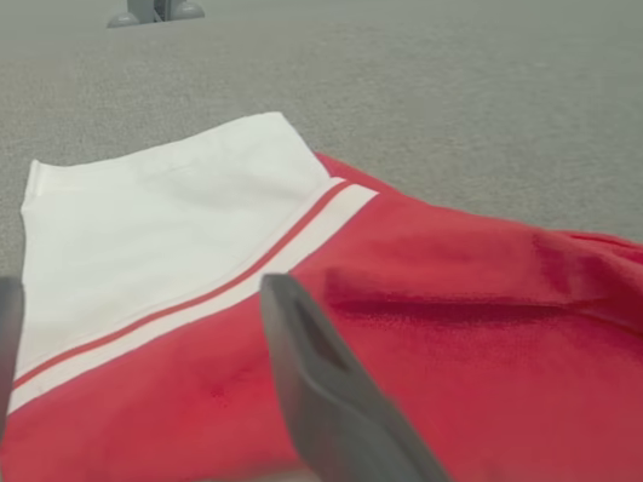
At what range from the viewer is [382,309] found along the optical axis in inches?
8.56

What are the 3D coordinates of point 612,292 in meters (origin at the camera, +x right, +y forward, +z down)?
(0.092, 0.224, 0.017)

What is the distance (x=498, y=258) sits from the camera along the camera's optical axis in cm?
21.8

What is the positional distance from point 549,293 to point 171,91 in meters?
0.211

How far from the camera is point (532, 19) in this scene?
0.451 metres

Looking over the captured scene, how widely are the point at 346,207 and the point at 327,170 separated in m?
0.031

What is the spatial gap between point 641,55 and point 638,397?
0.922 ft

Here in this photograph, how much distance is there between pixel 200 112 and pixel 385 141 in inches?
3.72

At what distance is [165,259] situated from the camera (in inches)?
8.82

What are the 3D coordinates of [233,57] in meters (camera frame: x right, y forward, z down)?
(-0.053, 0.364, -0.112)

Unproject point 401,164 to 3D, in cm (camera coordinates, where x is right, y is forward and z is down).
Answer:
(3.6, 30.3, -3.6)

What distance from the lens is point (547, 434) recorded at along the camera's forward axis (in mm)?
206

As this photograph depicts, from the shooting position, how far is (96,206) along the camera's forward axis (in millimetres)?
241

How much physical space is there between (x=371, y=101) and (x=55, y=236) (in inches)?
7.45

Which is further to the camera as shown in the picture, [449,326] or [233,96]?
[233,96]

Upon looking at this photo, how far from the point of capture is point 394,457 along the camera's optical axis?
7.3 cm

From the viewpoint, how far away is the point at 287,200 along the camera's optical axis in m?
0.242

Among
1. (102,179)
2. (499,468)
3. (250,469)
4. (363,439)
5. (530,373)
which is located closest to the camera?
(363,439)

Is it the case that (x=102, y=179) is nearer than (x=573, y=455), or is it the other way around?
(x=573, y=455)

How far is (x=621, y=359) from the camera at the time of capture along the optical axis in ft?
0.746

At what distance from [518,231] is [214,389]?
0.113 meters

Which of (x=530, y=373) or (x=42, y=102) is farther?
(x=42, y=102)

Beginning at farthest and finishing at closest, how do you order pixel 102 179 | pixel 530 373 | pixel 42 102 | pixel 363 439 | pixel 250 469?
pixel 42 102
pixel 102 179
pixel 530 373
pixel 250 469
pixel 363 439
